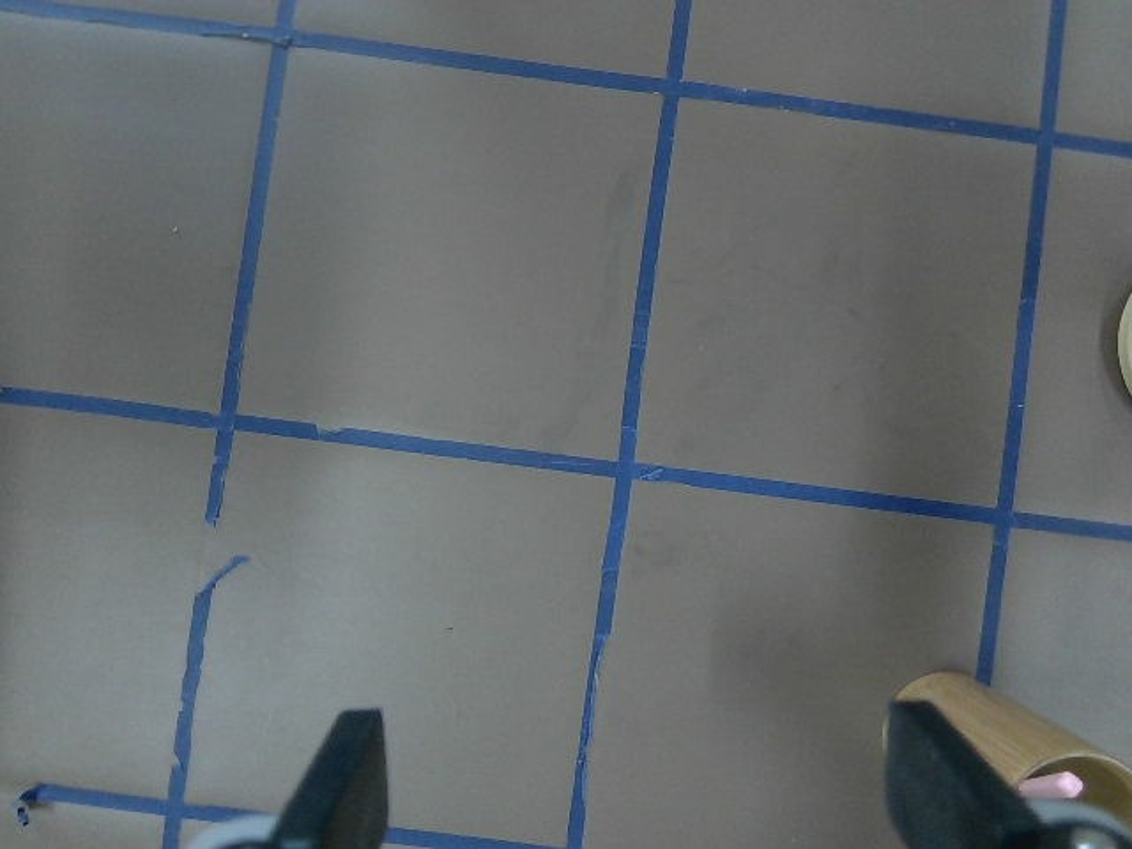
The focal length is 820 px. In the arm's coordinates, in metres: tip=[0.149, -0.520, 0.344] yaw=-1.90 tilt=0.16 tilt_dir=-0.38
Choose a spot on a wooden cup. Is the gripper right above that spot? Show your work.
Wooden cup: pixel (1017, 733)
Spot straight below the gripper: (587, 558)
Gap right in the image ≈ 0.213 m
Gap up in the image ≈ -0.082 m
Image right, in the arm's axes = (cos(yaw), sin(yaw)) = (cos(-1.90), sin(-1.90)) = (-0.323, -0.946)
Image up, in the arm's axes = (-sin(yaw), cos(yaw)) = (0.946, -0.323)
Move = gap right × image right + gap up × image up = 0.213 × (-0.323, -0.946) + (-0.082) × (0.946, -0.323) = (-0.146, -0.175) m
New position = tip + move = (0.149, -0.520) + (-0.146, -0.175) = (0.003, -0.695) m
Length of the move = √((-0.146)² + (-0.175)²) = 0.228 m
Lined up (within 0.02 m)? 0.228 ≥ 0.02, so no
